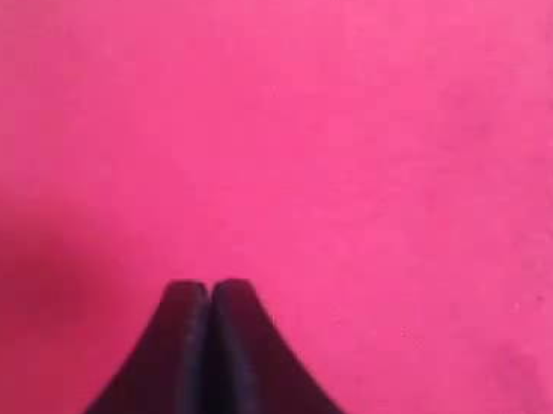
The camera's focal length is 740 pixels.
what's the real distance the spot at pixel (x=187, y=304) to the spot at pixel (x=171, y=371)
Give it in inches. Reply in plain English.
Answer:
Straight-line distance, the spot at pixel (x=187, y=304) to the spot at pixel (x=171, y=371): 0.7 inches.
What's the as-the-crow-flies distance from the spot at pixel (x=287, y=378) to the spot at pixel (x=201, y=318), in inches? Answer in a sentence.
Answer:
From the spot at pixel (x=287, y=378) to the spot at pixel (x=201, y=318) it is 0.7 inches.
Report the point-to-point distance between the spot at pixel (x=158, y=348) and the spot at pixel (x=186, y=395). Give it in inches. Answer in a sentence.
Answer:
The 3D distance between the spot at pixel (x=158, y=348) and the spot at pixel (x=186, y=395) comes to 0.4 inches.
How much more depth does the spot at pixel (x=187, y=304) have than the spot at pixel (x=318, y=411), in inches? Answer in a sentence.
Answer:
The spot at pixel (x=187, y=304) is more remote from the camera than the spot at pixel (x=318, y=411) by 0.9 inches.
